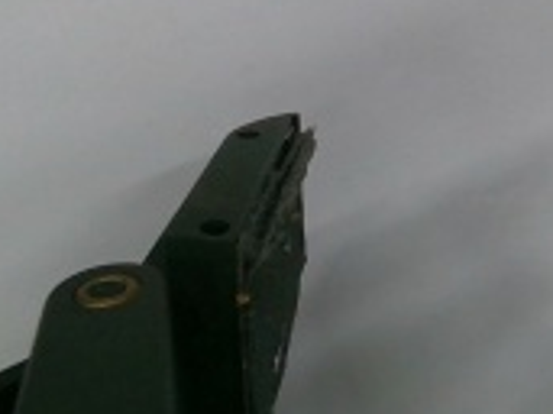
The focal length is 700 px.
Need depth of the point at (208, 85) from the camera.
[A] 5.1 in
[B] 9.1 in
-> A
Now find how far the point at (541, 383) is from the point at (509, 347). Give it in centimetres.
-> 0.7 cm.
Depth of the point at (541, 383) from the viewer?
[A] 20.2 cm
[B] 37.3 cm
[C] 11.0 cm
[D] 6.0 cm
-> C
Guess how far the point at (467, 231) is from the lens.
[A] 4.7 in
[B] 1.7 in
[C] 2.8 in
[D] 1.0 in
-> A
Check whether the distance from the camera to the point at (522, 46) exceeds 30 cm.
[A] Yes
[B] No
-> B
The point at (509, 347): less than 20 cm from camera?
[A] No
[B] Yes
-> B
